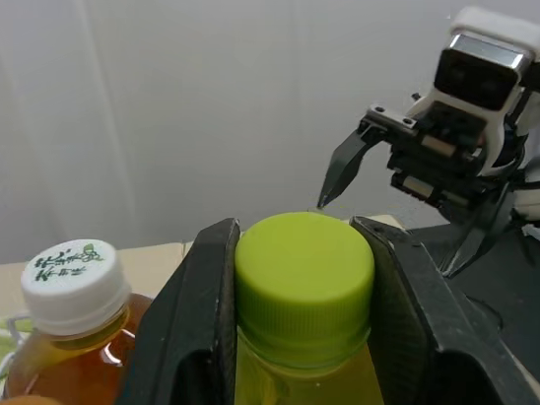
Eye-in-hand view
Question: Does the surface at (275, 315) appear deeper in the image than the surface at (44, 273)? Answer yes or no.
Answer: No

Question: Which has the lower depth value, the surface at (456, 303) or the surface at (462, 158)?
Answer: Of the surface at (456, 303) and the surface at (462, 158), the lower depth value goes to the surface at (456, 303).

Question: how far away is the surface at (91, 346) from the camera in this shot
A rough figure will do.
Answer: The surface at (91, 346) appears at a camera distance of 13 centimeters.

